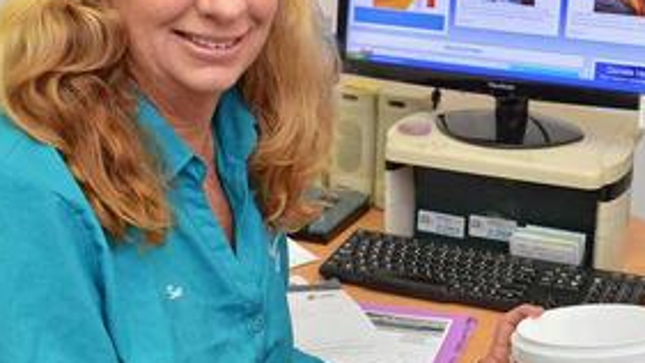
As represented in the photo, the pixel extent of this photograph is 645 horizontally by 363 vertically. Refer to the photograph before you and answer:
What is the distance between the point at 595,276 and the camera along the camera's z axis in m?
1.77

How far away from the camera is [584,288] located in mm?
1739

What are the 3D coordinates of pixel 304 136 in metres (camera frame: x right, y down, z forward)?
(-0.02, -0.05, 1.54)

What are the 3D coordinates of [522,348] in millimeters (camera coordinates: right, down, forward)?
(188, 157, 1299)

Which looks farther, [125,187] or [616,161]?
[616,161]

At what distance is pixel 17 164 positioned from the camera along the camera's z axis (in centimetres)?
121

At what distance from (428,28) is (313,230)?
1.09 feet

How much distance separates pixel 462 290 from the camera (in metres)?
1.76

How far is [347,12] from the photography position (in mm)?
2008

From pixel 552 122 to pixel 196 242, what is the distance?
809 millimetres

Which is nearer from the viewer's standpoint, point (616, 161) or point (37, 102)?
point (37, 102)

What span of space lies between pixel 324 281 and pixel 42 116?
66 cm

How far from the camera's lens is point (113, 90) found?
1.32 meters

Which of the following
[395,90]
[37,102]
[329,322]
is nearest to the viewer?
[37,102]

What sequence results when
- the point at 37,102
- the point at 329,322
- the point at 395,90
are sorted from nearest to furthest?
the point at 37,102
the point at 329,322
the point at 395,90

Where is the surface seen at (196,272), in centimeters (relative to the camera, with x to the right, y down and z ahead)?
(-12, 9, 135)

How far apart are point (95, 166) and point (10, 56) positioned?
0.42 feet

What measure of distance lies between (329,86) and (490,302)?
0.36m

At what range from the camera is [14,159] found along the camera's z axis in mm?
1211

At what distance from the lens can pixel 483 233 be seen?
1893mm

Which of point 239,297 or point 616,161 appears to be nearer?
point 239,297

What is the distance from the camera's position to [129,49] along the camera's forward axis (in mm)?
1337

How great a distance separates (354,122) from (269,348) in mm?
687
